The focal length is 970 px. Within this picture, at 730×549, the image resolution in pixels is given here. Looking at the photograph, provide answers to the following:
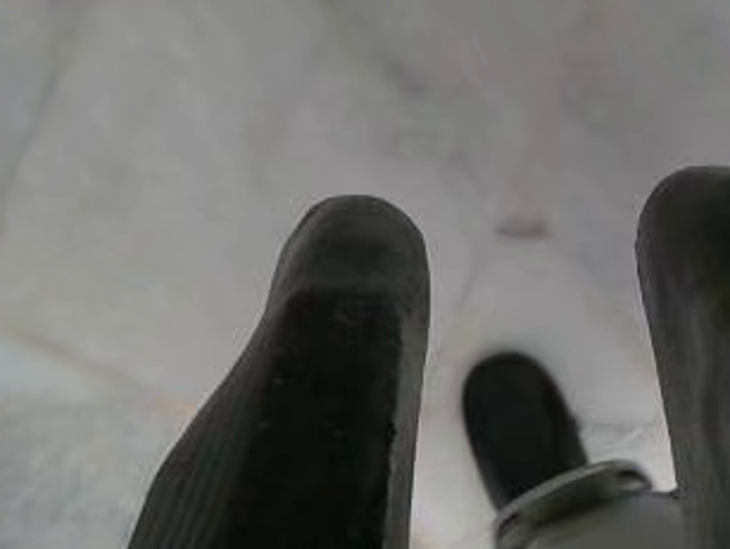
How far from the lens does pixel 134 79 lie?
2.191 feet

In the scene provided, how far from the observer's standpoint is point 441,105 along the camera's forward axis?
0.639 m

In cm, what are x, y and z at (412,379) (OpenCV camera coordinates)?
(0.4, 0.8, 7.7)

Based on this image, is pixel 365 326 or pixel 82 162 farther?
pixel 82 162

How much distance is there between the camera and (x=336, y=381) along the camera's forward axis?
0.067m

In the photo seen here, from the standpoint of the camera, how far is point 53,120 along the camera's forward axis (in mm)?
678

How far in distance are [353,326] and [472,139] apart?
0.578m

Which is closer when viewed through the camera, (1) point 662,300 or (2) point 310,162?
(1) point 662,300

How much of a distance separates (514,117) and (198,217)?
0.224 metres

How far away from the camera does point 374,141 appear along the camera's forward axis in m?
0.648

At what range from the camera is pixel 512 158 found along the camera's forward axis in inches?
25.03

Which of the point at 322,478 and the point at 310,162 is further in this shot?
the point at 310,162

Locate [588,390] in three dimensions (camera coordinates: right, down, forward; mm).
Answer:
(150, 78, 642)

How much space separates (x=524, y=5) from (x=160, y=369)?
13.70 inches

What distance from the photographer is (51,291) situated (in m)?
0.689

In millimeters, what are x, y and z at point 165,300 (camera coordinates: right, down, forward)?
(-134, 16, 678)

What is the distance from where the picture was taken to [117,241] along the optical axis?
0.679 metres

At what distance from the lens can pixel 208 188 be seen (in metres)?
0.667

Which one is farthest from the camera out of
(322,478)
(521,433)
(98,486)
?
(98,486)

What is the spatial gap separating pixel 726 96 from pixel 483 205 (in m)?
0.177

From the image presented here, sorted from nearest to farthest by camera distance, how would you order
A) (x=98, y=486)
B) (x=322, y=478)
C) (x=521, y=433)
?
(x=322, y=478), (x=521, y=433), (x=98, y=486)

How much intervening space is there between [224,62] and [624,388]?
34.7cm

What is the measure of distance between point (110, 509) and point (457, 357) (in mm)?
260
